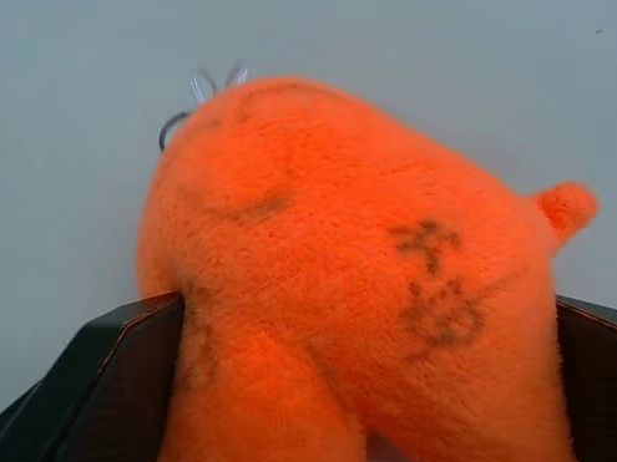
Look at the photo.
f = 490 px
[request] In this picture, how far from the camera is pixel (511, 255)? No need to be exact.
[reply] ~8 centimeters
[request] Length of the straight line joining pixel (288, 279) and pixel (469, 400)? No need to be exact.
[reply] ~3 centimeters
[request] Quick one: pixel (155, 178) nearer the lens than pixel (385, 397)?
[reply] no
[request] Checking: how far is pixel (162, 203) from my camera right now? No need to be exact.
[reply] ~10 centimeters
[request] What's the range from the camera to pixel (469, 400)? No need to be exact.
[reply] ~7 centimeters
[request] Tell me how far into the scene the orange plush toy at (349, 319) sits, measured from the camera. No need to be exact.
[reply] ~8 centimeters
